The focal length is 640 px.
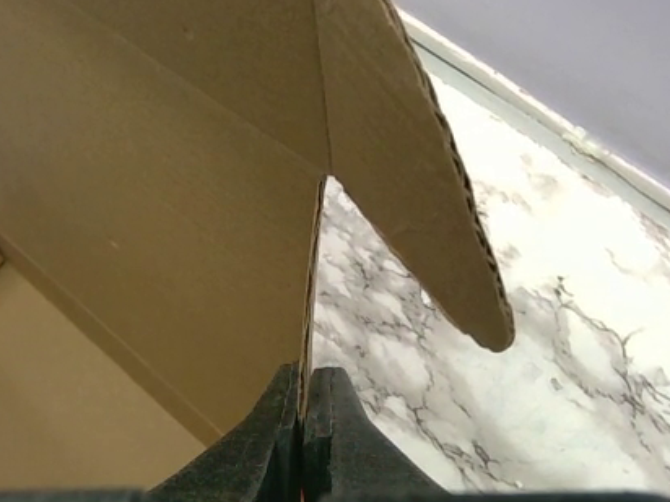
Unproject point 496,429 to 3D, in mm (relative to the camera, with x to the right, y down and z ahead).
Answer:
(89, 99, 347)

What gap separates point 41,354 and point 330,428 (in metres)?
0.323

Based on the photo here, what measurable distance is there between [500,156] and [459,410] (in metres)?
0.185

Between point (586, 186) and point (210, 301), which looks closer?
point (210, 301)

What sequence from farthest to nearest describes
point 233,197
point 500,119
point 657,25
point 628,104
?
point 500,119 > point 628,104 > point 657,25 > point 233,197

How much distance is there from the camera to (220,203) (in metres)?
0.171

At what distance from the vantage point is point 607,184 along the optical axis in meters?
0.434

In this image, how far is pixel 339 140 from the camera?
12.3 centimetres

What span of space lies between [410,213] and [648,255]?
13.37 inches

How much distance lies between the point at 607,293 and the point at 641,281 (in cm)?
2.4

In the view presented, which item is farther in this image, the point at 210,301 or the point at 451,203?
the point at 210,301

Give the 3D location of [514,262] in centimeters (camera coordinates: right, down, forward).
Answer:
(11.3, 0.8, 40.3)

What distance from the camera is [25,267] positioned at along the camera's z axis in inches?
15.28

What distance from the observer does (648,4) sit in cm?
38.0

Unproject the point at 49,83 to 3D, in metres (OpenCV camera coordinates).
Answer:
(-0.086, -0.050, 0.198)

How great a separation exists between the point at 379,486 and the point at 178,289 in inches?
6.42

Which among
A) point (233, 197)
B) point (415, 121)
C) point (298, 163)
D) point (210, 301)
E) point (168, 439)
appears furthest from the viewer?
point (168, 439)

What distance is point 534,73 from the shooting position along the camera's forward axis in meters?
0.473

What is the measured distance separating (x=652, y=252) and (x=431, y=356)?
6.34 inches

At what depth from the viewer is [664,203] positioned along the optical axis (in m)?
0.424

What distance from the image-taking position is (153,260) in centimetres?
22.6

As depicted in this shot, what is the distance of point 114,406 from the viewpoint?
1.166ft

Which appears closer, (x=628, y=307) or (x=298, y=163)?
(x=298, y=163)
